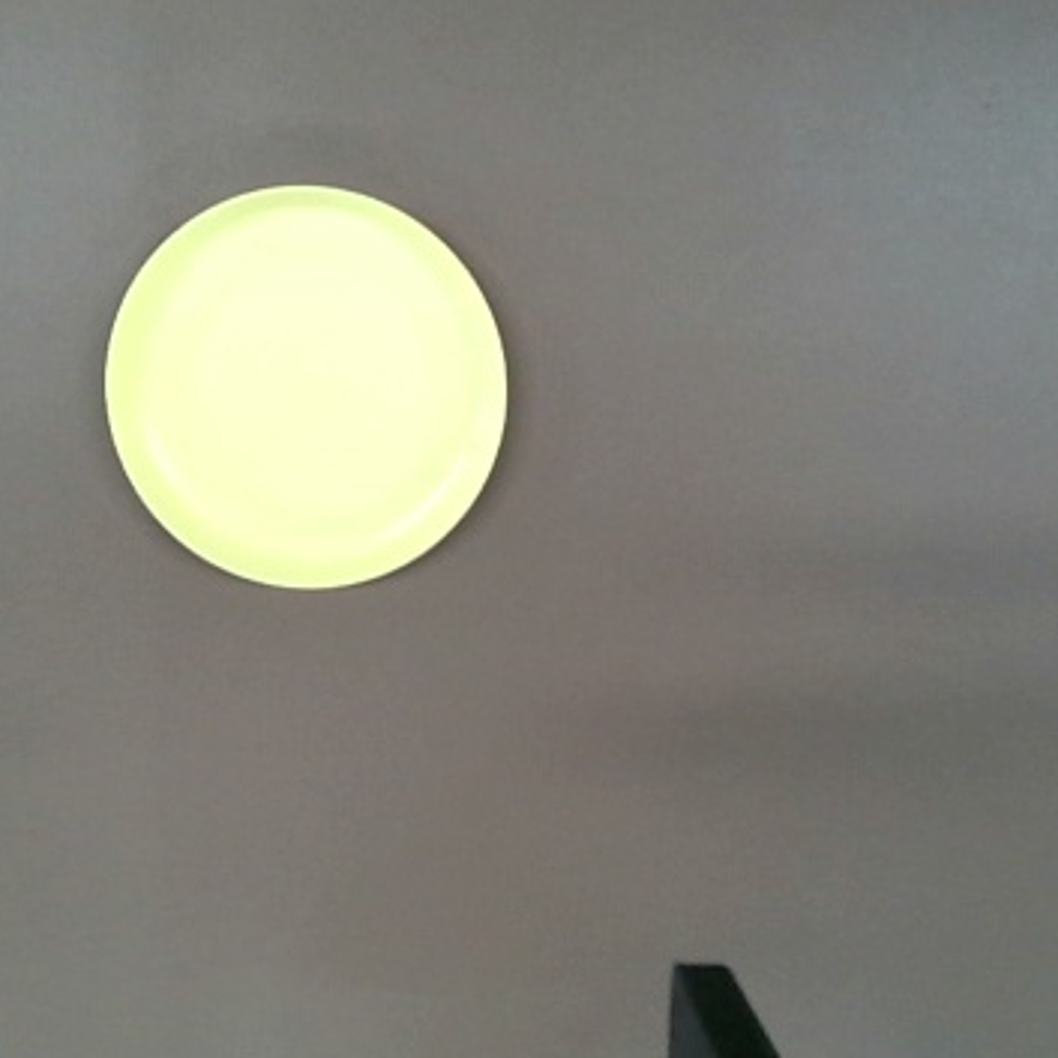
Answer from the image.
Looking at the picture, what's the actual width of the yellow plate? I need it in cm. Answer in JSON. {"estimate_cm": 18.5}
